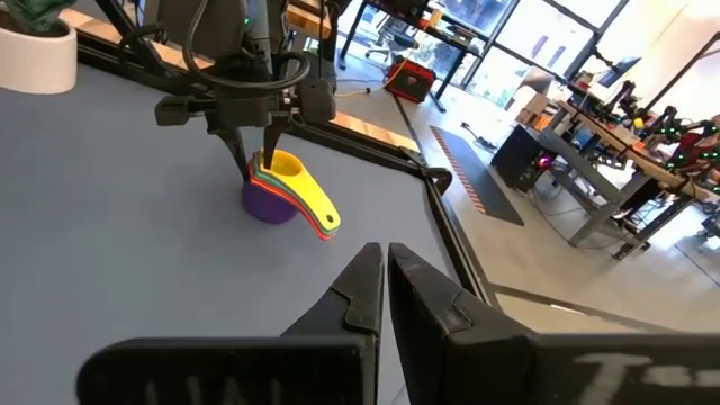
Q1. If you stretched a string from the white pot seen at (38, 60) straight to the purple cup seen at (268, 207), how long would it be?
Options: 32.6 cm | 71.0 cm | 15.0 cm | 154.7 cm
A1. 32.6 cm

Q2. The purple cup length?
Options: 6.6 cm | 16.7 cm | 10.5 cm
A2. 6.6 cm

